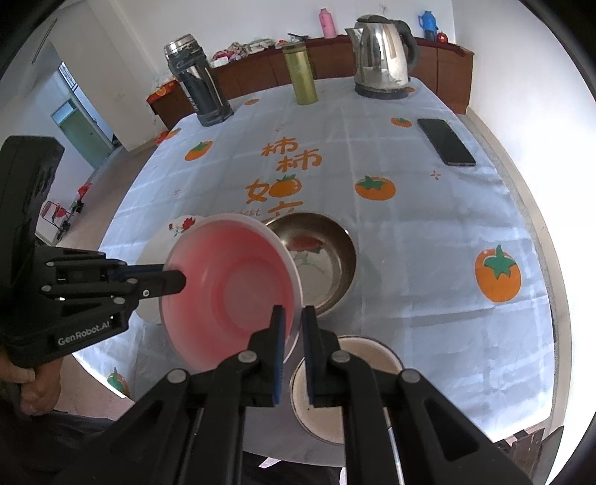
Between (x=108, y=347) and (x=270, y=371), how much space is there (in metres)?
0.453

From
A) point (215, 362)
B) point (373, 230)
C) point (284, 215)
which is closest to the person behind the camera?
point (215, 362)

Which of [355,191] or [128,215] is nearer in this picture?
[355,191]

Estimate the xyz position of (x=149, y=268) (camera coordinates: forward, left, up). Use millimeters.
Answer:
(153, 110, -10)

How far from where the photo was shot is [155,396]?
0.054m

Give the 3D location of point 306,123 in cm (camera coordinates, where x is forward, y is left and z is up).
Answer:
(47.4, -3.4, 31.0)

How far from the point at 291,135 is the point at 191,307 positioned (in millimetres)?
432

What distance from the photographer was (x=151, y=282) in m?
0.135

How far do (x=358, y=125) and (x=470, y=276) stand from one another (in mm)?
378

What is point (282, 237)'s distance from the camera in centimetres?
27.1

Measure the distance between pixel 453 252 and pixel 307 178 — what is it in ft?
0.849

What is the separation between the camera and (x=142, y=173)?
618 mm

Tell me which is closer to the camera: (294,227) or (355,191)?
(294,227)

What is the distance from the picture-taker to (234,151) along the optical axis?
489mm

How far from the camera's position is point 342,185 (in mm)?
347

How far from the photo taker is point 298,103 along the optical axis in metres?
0.545

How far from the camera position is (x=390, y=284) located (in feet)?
0.832
